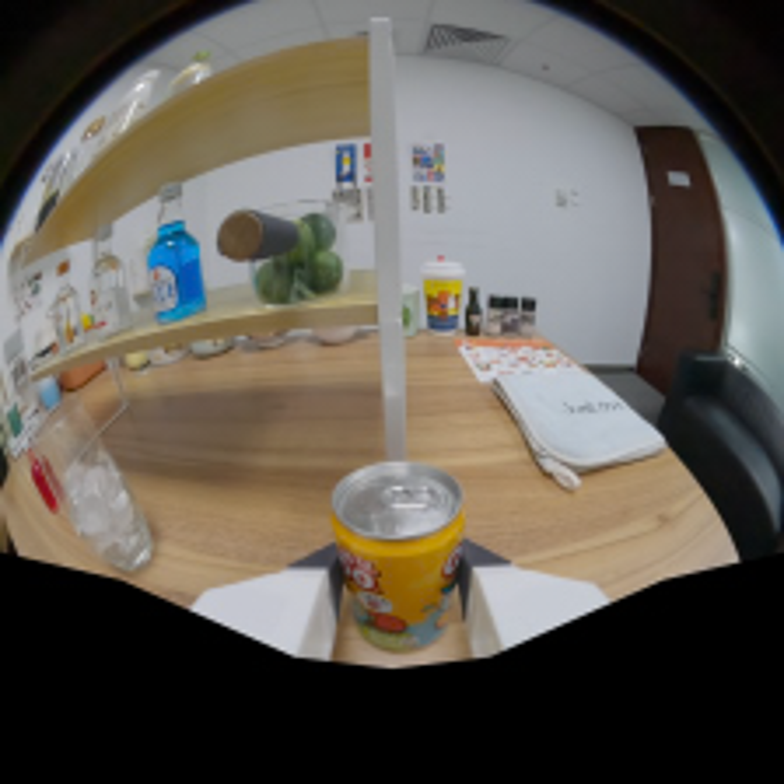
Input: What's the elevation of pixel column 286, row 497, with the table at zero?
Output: It's 0.000 m up.
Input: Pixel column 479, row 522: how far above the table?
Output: It's 0.000 m up.
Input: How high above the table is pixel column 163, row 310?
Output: It's 0.169 m up.
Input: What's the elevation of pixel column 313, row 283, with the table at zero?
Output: It's 0.169 m up.
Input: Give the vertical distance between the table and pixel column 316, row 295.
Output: It's 0.162 m up.
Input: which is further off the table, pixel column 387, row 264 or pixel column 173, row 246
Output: It's pixel column 173, row 246.
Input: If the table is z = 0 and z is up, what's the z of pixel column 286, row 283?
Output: It's 0.172 m up.
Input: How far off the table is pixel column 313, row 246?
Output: Its height is 0.189 m.
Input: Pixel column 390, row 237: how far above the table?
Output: It's 0.190 m up.
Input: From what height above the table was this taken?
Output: The camera is at 0.188 m.
